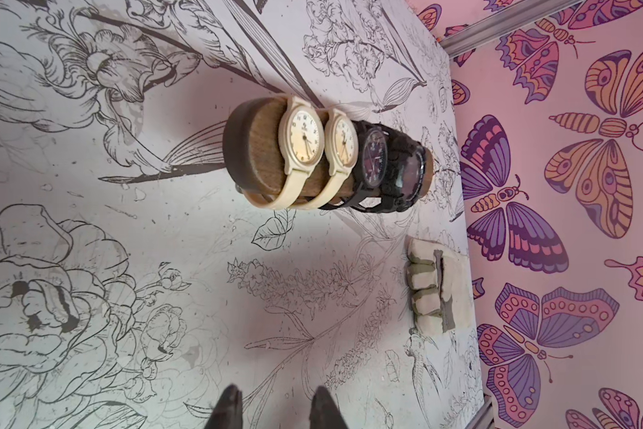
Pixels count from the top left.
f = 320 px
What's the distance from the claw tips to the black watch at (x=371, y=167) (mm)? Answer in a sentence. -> The black watch at (x=371, y=167) lies roughly 172 millimeters from the fingertips.
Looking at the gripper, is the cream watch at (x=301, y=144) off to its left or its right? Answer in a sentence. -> Relative to the end effector, the cream watch at (x=301, y=144) falls on the right.
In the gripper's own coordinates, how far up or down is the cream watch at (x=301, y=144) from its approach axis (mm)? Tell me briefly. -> The gripper should go 47 millimeters up.
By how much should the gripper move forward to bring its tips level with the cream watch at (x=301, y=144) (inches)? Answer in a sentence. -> Only counting the approach direction, the cream watch at (x=301, y=144) is forward of the fingertip plane by 4.3 inches.
